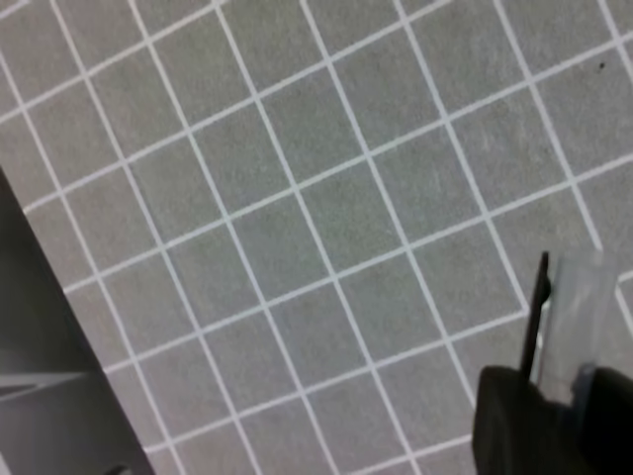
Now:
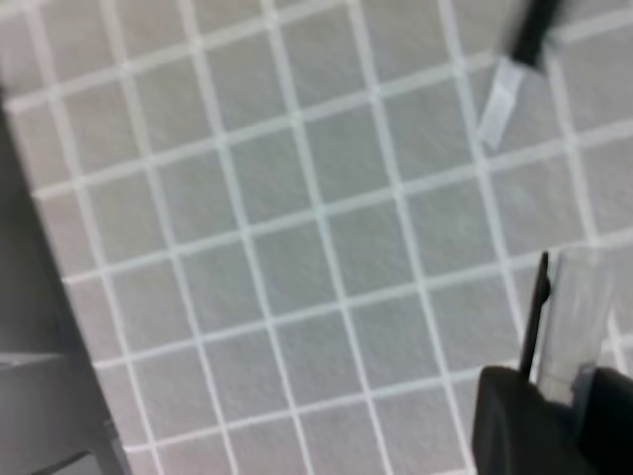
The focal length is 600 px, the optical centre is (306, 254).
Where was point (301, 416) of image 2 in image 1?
[309, 396]
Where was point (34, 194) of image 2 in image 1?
[25, 213]
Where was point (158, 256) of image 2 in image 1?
[149, 254]
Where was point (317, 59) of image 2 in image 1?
[273, 35]
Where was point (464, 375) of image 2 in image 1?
[465, 334]
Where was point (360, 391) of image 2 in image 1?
[364, 364]
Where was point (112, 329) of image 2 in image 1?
[115, 332]
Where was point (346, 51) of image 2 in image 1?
[299, 23]
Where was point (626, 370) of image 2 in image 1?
[632, 306]
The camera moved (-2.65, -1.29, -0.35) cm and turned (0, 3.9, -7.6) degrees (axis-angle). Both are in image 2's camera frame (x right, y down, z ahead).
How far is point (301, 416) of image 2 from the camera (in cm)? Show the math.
Match in image 1: (309, 396)
Lens distortion: small
With the camera's turn undone = (309, 396) rotated by (0, -3.9, 7.6) degrees = (249, 393)
Disparity in x = 249 - 301 = -52 px
Pixels from centre = 249 - 306 = -57 px
Depth = (focal length × move right - pixels from centre × move ahead) / disparity = (600 × (-2.65) - (-57) × (-0.35)) / (-52) = (-1590 - 19.95) / (-52) = -1609.95 / (-52) = 31.0 cm
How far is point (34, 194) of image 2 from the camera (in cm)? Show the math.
Match in image 1: (25, 213)
Lens distortion: small
With the camera's turn undone = (25, 213) rotated by (0, -3.9, 7.6) degrees = (-18, 171)
Disparity in x = -18 - 34 = -52 px
Pixels from centre = -18 - 306 = -324 px
Depth = (focal length × move right - pixels from centre × move ahead) / disparity = (600 × (-2.65) - (-324) × (-0.35)) / (-52) = (-1590 - 113.4) / (-52) = -1703.4 / (-52) = 32.8 cm
